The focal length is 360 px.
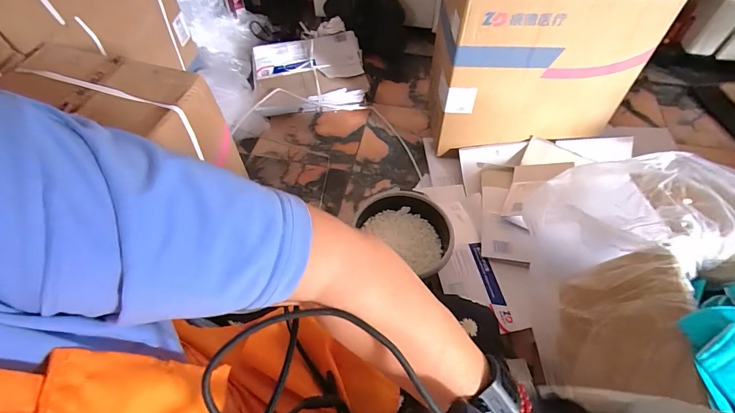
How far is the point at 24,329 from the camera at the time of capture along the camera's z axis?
6.41 inches

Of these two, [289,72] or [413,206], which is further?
[289,72]

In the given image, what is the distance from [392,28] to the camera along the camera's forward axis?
5.192 ft

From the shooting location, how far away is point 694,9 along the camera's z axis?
1.45 meters

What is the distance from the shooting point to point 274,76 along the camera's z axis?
55.40 inches

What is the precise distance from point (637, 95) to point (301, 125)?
141.6 cm

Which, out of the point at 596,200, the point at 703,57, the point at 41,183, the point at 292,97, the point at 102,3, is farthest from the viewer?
the point at 703,57

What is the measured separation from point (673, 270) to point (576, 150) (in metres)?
0.78

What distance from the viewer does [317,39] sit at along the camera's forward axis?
1461 millimetres

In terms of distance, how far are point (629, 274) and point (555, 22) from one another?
699 millimetres

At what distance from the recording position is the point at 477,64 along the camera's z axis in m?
1.01

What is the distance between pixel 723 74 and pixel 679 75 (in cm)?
13.9

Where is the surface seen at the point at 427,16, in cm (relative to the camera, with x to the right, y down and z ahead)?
(26.3, -83.7, 156.3)

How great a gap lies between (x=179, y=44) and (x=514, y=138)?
3.855 ft

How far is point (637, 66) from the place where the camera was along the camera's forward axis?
3.224 ft

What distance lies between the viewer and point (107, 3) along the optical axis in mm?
933

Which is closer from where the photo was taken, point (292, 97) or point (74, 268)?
point (74, 268)

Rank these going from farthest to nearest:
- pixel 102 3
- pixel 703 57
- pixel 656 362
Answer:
pixel 703 57, pixel 102 3, pixel 656 362

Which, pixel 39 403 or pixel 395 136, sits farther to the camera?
pixel 395 136

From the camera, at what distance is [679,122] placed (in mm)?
1383

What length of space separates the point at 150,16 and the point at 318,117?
603mm

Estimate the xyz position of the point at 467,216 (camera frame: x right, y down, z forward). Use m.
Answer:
(0.304, 0.030, 1.083)

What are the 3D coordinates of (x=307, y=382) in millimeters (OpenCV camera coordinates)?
(-67, 197, 397)
